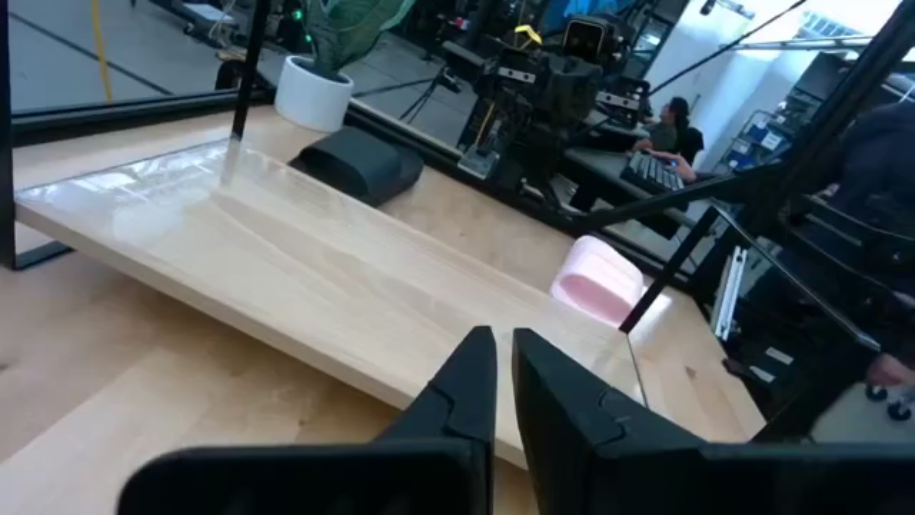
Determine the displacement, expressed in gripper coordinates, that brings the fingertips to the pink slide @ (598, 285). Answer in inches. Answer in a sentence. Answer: Move the gripper 5.3 inches to the right, 5.4 inches down and 14.3 inches forward.
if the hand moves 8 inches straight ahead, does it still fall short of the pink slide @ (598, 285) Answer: yep
